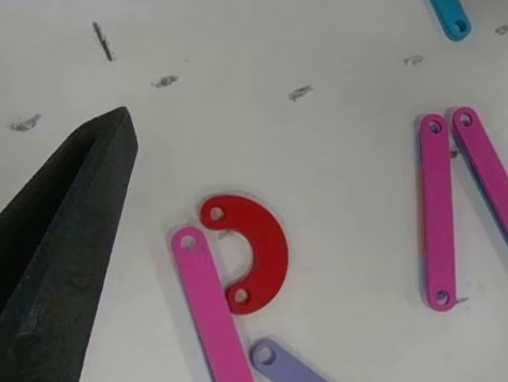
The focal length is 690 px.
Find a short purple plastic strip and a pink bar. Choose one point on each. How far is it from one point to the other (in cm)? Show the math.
Short purple plastic strip: pixel (275, 362), depth ≈ 39.8 cm
Pink bar: pixel (436, 180), depth ≈ 45.6 cm
Difference across the image ≈ 14.4 cm
Depth difference = 45.6 − 39.8 = 5.8 cm
Total distance = √(difference across the image² + depth difference²) = √(14.4² + 5.8²) = 15.5 cm
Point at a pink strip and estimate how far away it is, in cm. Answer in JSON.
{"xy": [205, 292], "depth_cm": 38.7}
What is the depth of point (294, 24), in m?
0.458
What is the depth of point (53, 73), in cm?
39.7
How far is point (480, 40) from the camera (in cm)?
50.9
